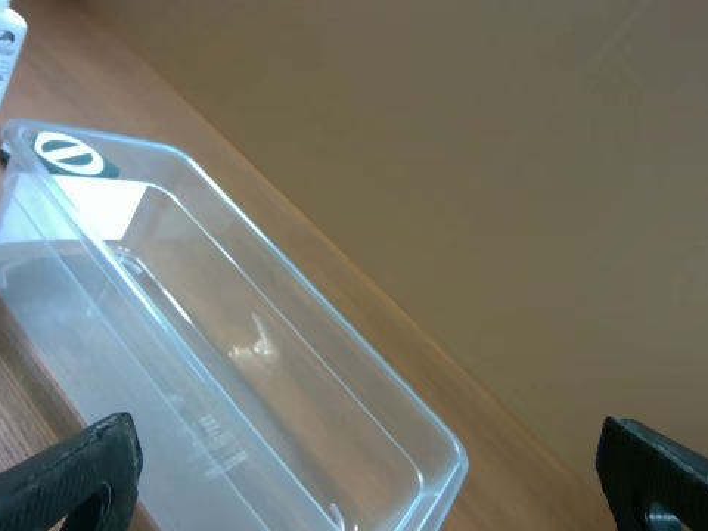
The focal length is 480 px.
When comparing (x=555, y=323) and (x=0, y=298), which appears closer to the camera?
(x=0, y=298)

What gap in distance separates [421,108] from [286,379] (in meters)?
0.397

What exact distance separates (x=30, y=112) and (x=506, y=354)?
594 millimetres

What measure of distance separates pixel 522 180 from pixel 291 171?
338 mm

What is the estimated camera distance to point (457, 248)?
615 mm

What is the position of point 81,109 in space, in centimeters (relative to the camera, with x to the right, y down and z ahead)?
(-30.9, -17.7, 56.0)

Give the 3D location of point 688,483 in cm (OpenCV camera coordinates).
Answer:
(5.0, 3.3, 6.8)

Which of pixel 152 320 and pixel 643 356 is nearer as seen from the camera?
pixel 152 320

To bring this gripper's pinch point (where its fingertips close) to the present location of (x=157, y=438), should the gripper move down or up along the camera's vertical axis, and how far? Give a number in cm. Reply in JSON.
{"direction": "down", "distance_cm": 5.5}

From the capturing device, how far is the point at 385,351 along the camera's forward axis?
1.774 feet

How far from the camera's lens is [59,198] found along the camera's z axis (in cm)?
25.7

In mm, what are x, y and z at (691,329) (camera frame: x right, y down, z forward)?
(371, 71, 502)

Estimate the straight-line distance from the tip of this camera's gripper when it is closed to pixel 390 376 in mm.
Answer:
214

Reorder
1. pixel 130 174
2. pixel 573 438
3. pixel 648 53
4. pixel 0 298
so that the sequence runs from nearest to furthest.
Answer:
pixel 0 298 < pixel 130 174 < pixel 648 53 < pixel 573 438

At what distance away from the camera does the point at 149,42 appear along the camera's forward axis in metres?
0.818

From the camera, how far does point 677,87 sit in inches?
18.30

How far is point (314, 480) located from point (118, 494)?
0.271m

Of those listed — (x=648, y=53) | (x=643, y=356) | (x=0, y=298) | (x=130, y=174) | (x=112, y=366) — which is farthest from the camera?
(x=643, y=356)

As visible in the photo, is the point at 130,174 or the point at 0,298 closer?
the point at 0,298

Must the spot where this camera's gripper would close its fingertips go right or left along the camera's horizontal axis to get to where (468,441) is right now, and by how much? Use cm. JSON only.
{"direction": "right", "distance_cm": 11.4}

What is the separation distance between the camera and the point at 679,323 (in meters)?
0.506

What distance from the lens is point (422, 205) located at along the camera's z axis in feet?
2.069

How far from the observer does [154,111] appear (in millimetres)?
684

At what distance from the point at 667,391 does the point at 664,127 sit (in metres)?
0.294

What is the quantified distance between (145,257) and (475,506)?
1.174 ft

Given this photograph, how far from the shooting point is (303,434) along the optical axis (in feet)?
1.194

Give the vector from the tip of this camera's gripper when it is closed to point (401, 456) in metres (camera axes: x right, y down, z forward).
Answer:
(0.029, 0.102, 0.246)
